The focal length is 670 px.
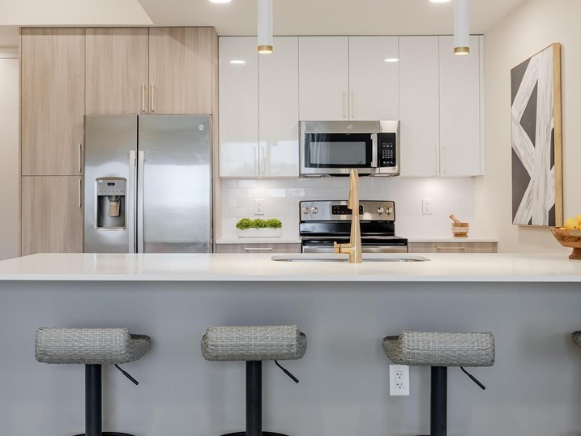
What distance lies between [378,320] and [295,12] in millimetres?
2422

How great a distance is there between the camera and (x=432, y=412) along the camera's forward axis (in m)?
2.44

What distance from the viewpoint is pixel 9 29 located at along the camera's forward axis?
4.75m

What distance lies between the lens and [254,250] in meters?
4.87

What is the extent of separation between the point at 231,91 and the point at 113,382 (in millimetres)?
2767

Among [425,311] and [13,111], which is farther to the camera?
[13,111]

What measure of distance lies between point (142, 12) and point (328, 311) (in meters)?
2.88

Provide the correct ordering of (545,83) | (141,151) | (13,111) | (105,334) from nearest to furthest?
(105,334)
(545,83)
(141,151)
(13,111)

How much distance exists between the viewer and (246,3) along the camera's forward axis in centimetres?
418

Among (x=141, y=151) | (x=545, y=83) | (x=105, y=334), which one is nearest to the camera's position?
(x=105, y=334)

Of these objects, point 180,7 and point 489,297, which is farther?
point 180,7

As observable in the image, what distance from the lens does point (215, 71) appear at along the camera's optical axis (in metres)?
4.89

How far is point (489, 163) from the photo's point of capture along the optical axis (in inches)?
196

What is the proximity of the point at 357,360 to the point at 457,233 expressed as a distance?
8.62ft

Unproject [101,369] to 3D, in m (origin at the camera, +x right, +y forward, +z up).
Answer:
(-0.73, 2.64, -0.58)

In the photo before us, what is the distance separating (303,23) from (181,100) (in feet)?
3.33

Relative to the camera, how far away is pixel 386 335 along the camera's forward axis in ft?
9.09

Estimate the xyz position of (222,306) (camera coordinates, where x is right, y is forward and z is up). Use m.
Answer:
(-0.28, 2.79, -0.36)

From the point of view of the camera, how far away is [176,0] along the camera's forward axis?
13.5ft

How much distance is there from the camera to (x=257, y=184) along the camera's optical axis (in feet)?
17.7

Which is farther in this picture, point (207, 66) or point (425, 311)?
point (207, 66)

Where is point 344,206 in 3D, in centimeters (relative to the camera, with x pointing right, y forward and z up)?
(43, 532, 9)

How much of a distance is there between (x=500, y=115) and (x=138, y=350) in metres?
3.19
